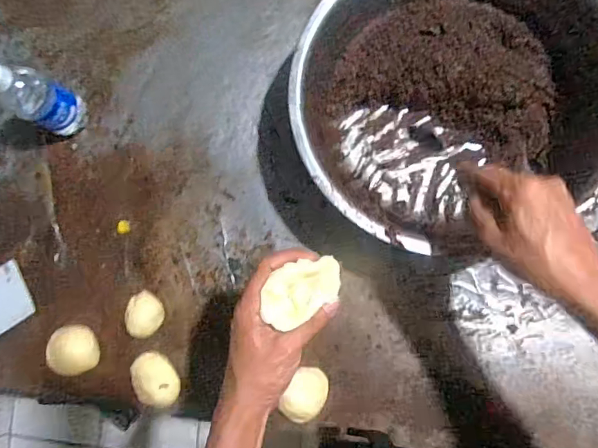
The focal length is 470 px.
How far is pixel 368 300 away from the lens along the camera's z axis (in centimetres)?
62.2

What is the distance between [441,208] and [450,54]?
0.194 meters

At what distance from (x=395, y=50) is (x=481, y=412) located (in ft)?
1.525

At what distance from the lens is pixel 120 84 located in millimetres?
674

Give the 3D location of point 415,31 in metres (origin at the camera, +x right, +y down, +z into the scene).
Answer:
(0.147, -0.245, 0.611)

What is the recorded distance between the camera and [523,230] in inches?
15.25

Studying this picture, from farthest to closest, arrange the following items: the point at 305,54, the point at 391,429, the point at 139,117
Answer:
the point at 139,117, the point at 391,429, the point at 305,54

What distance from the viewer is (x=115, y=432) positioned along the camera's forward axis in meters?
1.412

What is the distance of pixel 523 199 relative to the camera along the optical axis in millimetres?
390

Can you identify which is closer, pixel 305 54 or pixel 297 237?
pixel 305 54

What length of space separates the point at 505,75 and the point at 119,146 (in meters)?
0.519

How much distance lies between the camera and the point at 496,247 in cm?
40.7

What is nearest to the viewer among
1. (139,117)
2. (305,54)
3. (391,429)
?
(305,54)

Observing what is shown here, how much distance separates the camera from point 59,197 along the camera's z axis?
2.207 feet

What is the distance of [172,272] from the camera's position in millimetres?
652

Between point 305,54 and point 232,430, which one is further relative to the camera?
point 305,54

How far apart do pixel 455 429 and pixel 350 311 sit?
0.188m

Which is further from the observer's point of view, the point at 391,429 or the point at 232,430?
the point at 391,429

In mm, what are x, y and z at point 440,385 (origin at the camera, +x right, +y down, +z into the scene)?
(176, 202, 605)

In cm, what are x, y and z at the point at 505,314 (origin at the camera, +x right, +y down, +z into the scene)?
(25.5, 11.2, 60.6)

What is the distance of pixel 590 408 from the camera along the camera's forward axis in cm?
58.6

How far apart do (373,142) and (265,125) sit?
148 millimetres

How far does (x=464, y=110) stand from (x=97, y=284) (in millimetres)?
561
